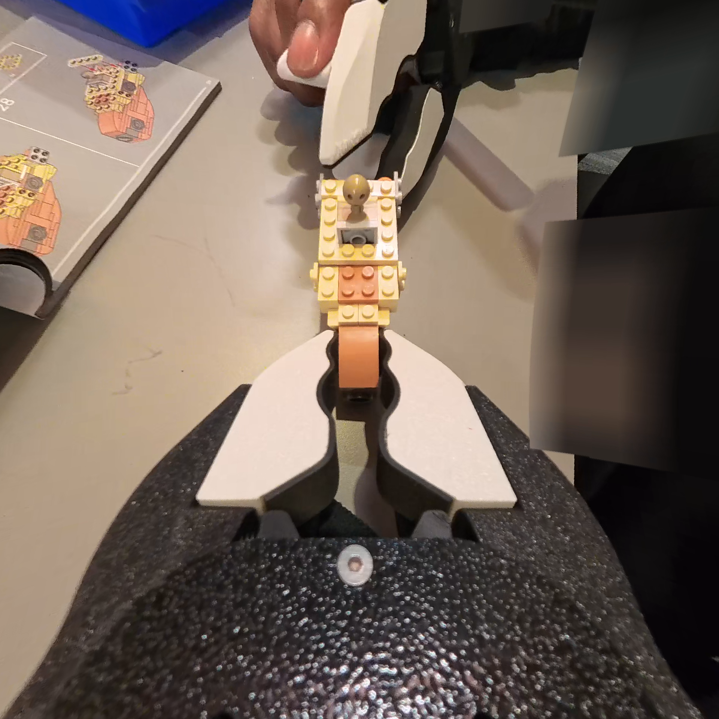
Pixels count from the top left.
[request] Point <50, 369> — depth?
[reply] 0.137 meters
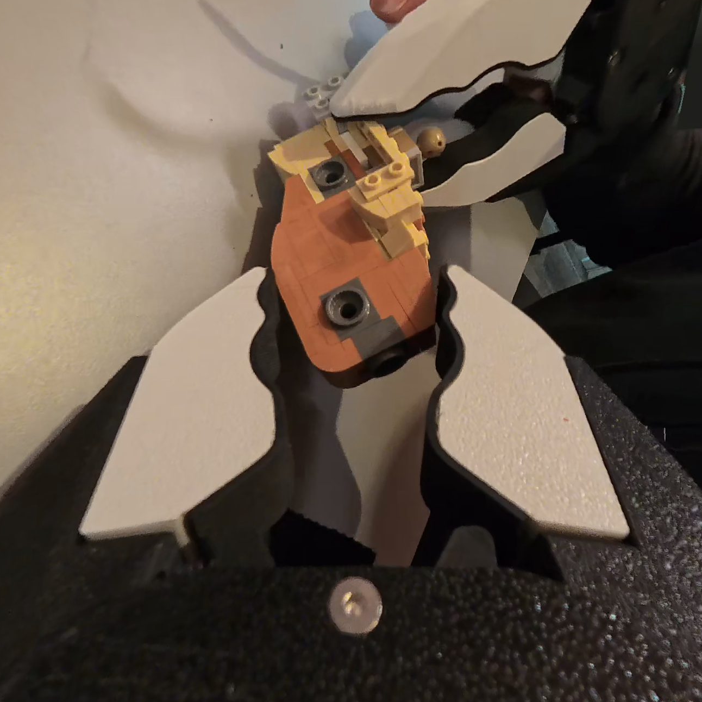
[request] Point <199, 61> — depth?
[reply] 0.148 meters
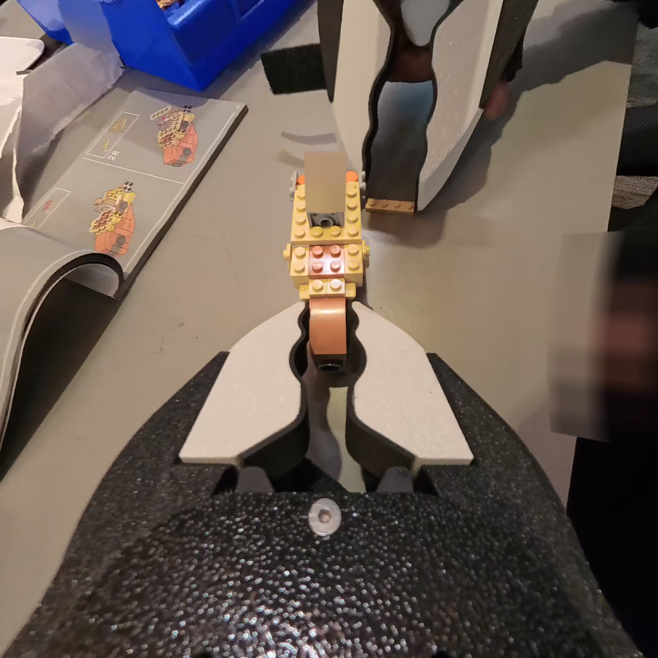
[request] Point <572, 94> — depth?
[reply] 0.198 meters
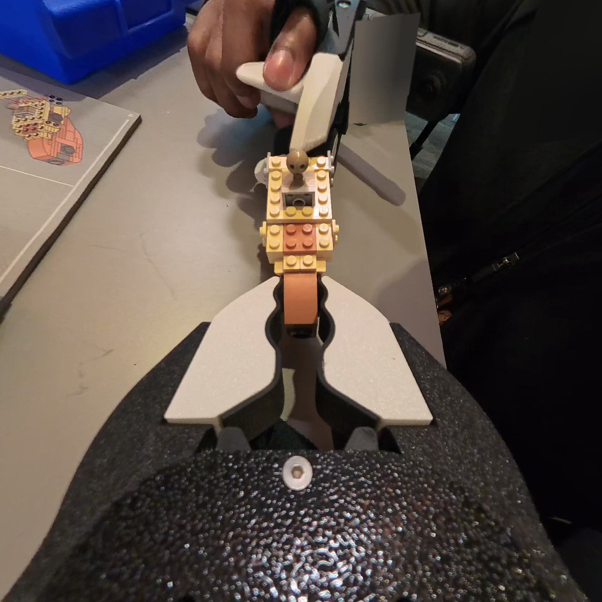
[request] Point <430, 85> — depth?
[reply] 0.195 meters
